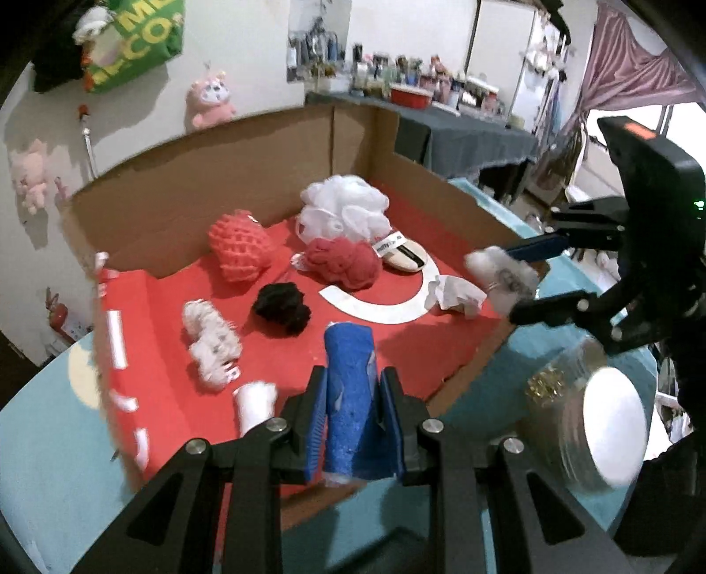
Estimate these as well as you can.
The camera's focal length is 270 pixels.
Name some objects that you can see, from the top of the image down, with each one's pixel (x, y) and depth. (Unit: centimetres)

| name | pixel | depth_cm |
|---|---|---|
| pink plush toy | [208, 99] | 61.0 |
| cardboard box | [154, 212] | 18.7 |
| red mesh bath sponge | [243, 249] | 21.1 |
| red mesh bath sponge | [355, 266] | 23.6 |
| black fabric scrunchie | [282, 304] | 19.3 |

